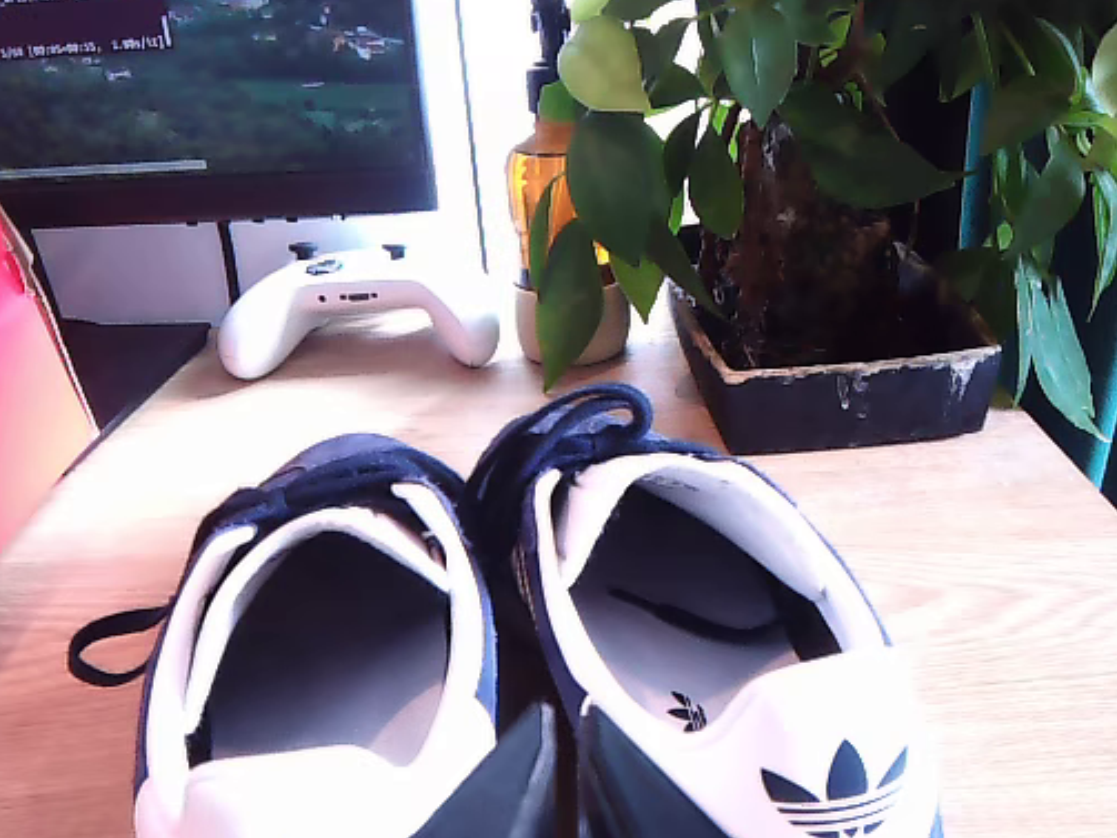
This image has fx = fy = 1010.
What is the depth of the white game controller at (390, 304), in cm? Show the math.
True size ~ 14.7 cm
Opposite edges: (227, 314), (493, 299)
Size in the image = sqrt((493 - 227)**2 + (314 - 299)**2) = 266 px
Depth = focal length * true size / size in the image = 1010 * 14.7 / 266 = 55.8 cm
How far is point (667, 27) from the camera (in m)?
0.396
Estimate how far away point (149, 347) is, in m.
0.604
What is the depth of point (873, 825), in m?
0.180
